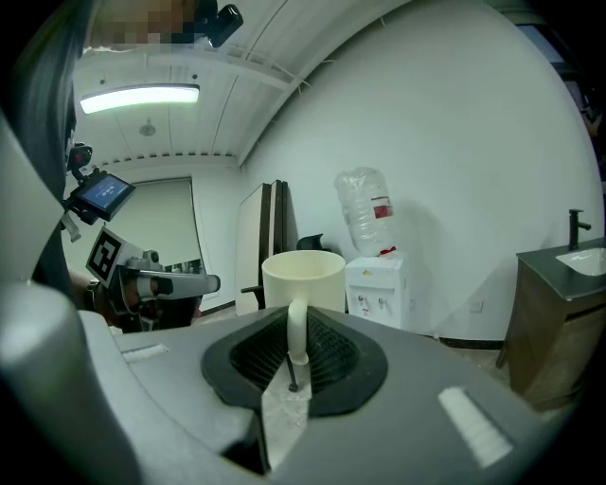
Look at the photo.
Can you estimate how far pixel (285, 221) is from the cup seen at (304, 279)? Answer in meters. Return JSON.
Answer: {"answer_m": 1.524}
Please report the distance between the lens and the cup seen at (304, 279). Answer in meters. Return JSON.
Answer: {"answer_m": 0.106}
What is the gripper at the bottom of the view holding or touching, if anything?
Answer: A cream-coloured mug, by its handle
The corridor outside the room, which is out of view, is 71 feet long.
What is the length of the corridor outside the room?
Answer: The corridor outside the room is 71 feet long.
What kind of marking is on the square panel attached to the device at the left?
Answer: The panel bears a black-and-white square marker pattern.
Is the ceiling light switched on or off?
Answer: The ceiling light is switched on.
